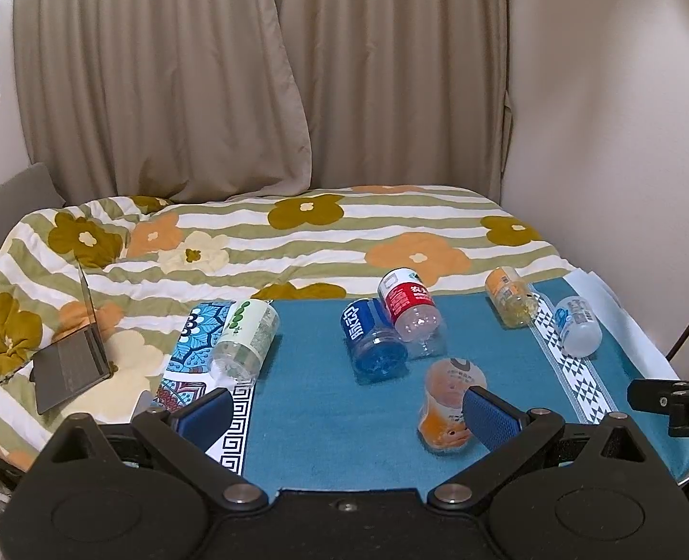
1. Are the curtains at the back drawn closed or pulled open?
The curtains are drawn closed.
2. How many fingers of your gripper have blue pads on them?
Two fingers
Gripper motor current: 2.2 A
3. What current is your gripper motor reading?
My gripper motor current reads 2.2 A.
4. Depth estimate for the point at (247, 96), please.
122.4 cm
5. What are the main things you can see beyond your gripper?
Plastic containers, a blue mat, floral bedding, curtains, a dark folding object
